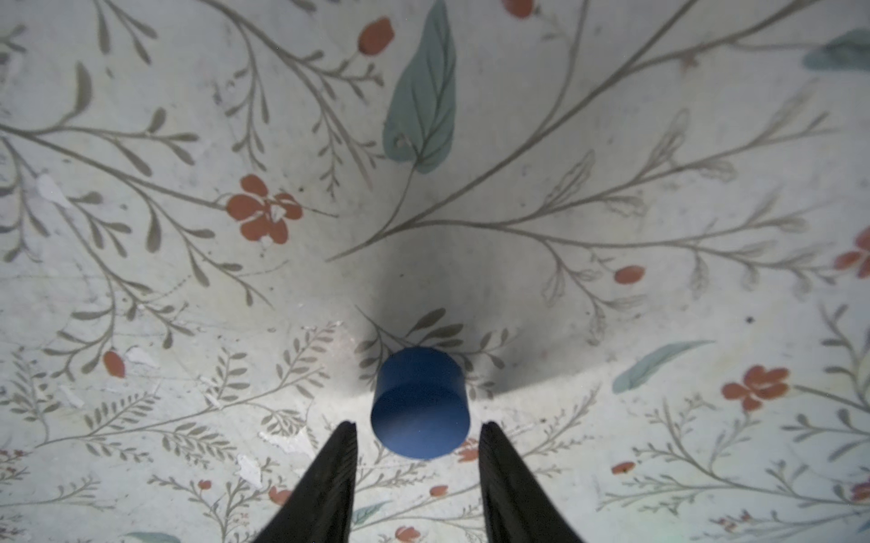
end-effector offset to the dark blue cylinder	right by 2 mm, then up by 10 mm, then back by 1 mm
